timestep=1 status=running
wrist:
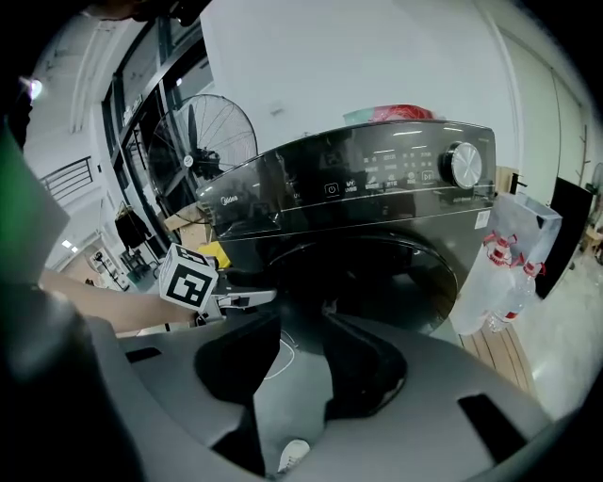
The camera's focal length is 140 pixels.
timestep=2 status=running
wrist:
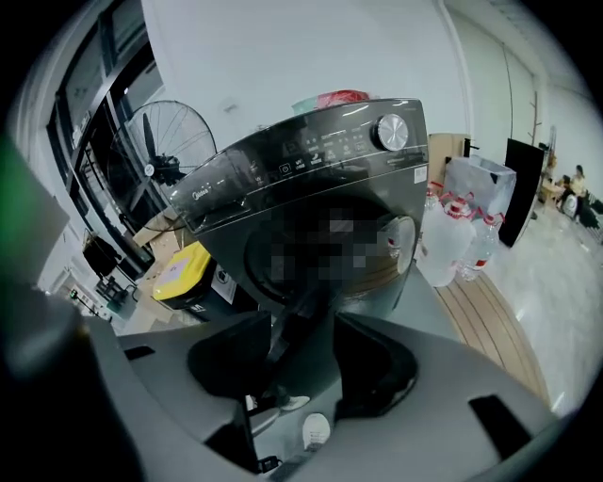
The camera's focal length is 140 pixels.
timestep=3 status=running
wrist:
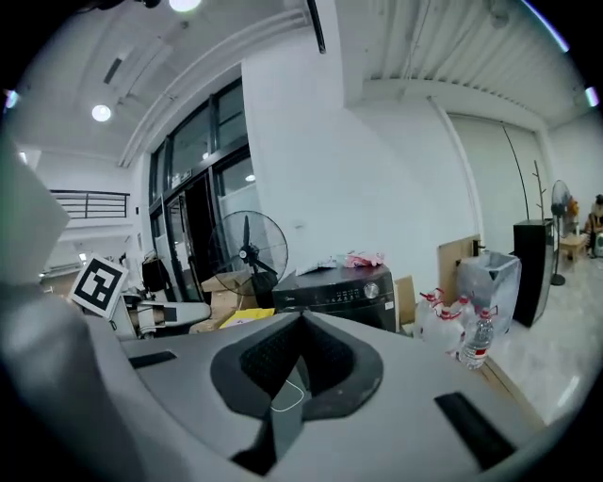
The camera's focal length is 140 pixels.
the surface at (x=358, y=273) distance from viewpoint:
64.3 centimeters
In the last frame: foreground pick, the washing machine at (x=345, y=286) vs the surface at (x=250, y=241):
the washing machine at (x=345, y=286)
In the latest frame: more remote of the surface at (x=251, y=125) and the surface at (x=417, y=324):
the surface at (x=251, y=125)
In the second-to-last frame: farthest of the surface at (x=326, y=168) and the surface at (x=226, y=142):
the surface at (x=226, y=142)
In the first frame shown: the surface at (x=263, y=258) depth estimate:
29.4 centimeters
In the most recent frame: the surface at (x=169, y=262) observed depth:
227.7 centimeters
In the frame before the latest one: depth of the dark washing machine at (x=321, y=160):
21.6 centimeters
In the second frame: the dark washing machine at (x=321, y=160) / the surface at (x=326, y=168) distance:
1.7 centimeters
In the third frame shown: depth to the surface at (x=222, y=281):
139.8 centimeters
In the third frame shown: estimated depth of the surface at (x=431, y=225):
107.8 centimeters
